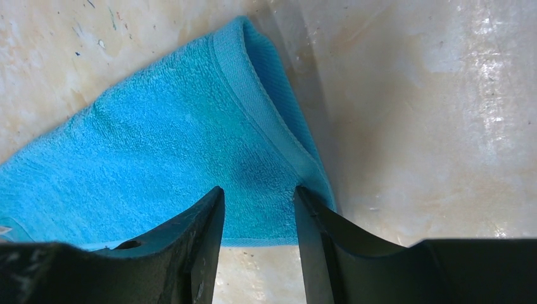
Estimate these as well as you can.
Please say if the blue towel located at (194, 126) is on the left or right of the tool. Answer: Left, as far as I can tell.
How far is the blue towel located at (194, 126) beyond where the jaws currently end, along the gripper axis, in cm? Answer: That'd be 3.3 cm.
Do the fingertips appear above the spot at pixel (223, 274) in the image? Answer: Yes.
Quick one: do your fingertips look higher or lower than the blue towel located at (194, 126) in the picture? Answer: In the picture, the fingertips appear lower than the blue towel located at (194, 126).
